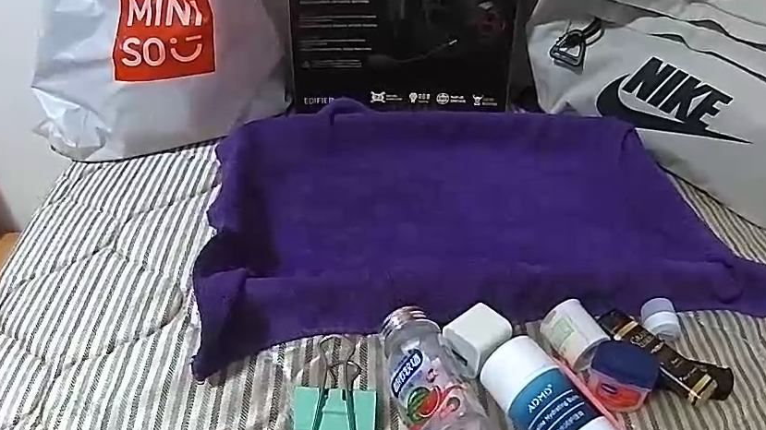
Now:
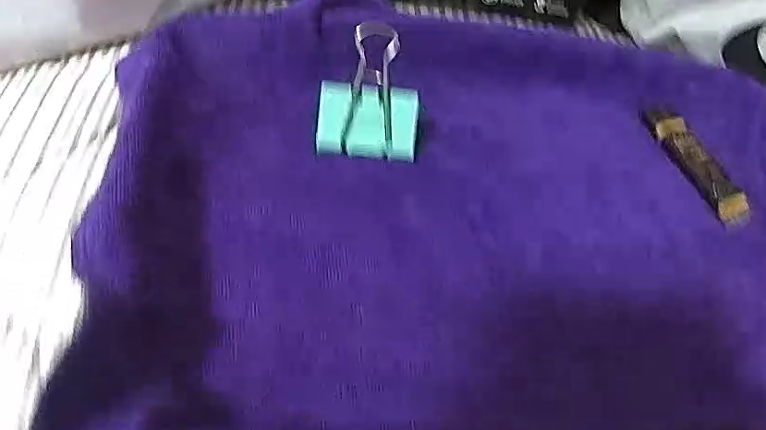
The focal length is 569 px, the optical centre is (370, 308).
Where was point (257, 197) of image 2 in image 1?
[300, 210]
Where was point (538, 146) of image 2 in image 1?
[463, 178]
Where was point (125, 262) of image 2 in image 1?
[234, 223]
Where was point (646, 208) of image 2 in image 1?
[531, 202]
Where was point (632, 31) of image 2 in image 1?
[545, 109]
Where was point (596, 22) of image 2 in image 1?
[521, 107]
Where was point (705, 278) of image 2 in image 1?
[569, 233]
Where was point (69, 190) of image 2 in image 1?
[192, 215]
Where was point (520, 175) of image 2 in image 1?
[449, 193]
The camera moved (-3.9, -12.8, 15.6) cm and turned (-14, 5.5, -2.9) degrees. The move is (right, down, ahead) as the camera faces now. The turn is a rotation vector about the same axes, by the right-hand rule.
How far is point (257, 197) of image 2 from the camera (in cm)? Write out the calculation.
In image 1: (300, 210)
Lens distortion: small
With the camera's turn undone = (300, 210) rotated by (14, -5.5, 2.9) degrees = (245, 49)
Parallax in y = 49 - 197 = -148 px
Pixels from centre = 49 - 308 = -259 px
Depth = (focal length * move down - pixels from centre * move ahead) / parallax = (569 * (-12.8) - (-259) * 15.6) / (-148) = (-7283.2 - (-4040.4)) / (-148) = -3242.8 / (-148) = 21.9 cm
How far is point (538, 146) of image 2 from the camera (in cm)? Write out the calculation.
In image 1: (463, 178)
Lens distortion: too large to triangulate
Estimated depth ≈ 25.2 cm
